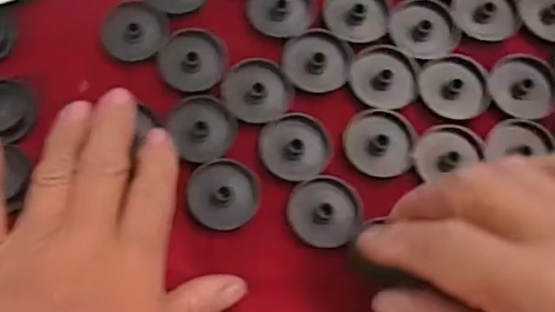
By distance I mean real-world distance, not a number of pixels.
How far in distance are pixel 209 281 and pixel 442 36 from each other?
16.7 centimetres

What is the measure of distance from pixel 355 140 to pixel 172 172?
91 mm

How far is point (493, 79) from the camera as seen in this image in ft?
1.059

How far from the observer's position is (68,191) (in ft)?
0.826

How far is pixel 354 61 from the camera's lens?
319 mm

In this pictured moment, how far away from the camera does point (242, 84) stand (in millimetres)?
310

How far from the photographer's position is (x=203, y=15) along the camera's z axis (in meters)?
0.323

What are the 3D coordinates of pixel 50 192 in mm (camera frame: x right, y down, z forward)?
(-92, 15, 250)

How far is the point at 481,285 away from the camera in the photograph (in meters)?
0.215

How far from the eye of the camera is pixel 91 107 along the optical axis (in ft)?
0.948

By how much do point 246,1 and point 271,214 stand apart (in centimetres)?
11.1

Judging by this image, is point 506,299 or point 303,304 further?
point 303,304

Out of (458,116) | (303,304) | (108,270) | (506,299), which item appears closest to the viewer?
(506,299)

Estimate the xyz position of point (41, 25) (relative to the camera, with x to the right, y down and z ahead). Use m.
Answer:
(-0.119, -0.065, 0.313)

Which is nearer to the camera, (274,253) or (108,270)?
(108,270)

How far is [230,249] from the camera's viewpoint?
29.1cm

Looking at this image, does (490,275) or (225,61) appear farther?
(225,61)

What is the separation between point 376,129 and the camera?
0.313m

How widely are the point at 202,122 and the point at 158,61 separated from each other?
4.0cm

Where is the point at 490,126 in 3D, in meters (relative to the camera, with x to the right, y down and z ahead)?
(0.100, -0.014, 0.314)

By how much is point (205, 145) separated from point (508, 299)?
0.496 feet

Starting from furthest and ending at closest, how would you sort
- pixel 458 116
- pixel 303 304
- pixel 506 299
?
pixel 458 116 → pixel 303 304 → pixel 506 299

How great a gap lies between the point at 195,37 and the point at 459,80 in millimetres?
130
